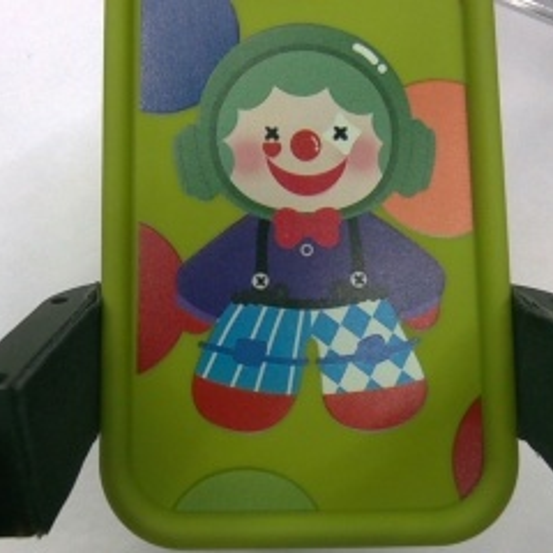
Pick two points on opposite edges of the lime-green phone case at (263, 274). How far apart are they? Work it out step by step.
Physical size ≈ 6.7 cm
Endpoints: (104, 274), (505, 274)
Size in pixels = 505 - 104 = 401 px
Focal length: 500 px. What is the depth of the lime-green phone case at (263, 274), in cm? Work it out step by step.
Depth = focal length × physical size / size in pixels = 500 × 6.7 / 401 = 8.4 cm
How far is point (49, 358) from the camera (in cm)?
6.7
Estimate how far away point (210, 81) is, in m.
0.086
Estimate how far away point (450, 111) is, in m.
0.086
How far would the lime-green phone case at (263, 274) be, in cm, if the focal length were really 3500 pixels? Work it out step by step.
Depth = focal length × physical size / size in pixels = 3500 × 6.7 / 401 = 58.5 cm
